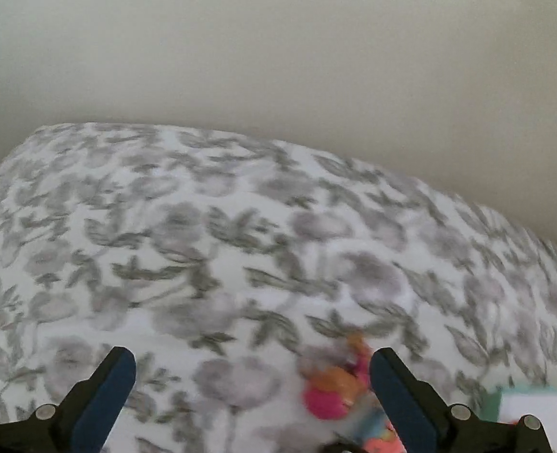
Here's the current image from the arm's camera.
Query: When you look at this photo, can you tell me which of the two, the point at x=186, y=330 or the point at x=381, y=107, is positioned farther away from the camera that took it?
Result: point at x=381, y=107
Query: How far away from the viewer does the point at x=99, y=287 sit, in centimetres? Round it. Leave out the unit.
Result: 25
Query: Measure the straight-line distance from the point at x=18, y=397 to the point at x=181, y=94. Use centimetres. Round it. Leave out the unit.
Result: 47
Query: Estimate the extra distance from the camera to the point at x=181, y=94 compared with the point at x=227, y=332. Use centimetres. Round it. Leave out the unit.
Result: 20
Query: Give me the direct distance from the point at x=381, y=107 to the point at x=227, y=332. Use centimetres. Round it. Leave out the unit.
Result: 34
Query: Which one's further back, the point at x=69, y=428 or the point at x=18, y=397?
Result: point at x=18, y=397
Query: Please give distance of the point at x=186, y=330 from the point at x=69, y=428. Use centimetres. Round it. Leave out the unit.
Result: 19
